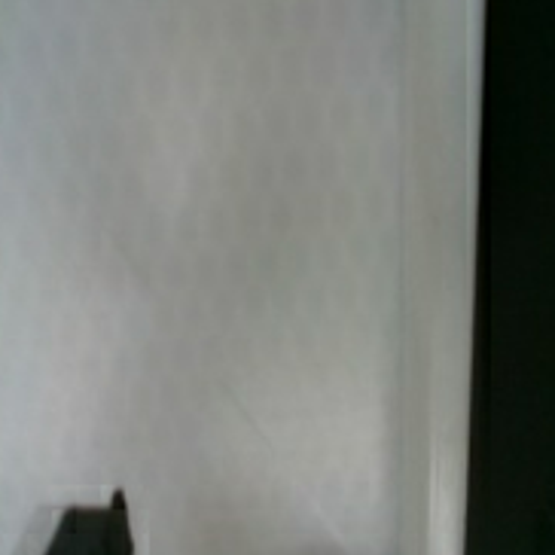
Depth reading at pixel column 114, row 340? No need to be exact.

11 centimeters

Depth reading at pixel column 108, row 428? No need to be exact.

11 centimeters

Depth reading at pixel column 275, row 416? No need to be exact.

11 centimeters

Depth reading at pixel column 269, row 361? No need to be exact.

11 centimeters

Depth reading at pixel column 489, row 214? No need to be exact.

12 centimeters

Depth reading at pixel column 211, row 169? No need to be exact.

10 centimeters

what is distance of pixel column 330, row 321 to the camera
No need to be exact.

11 centimeters

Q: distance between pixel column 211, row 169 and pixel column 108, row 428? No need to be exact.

4 centimeters

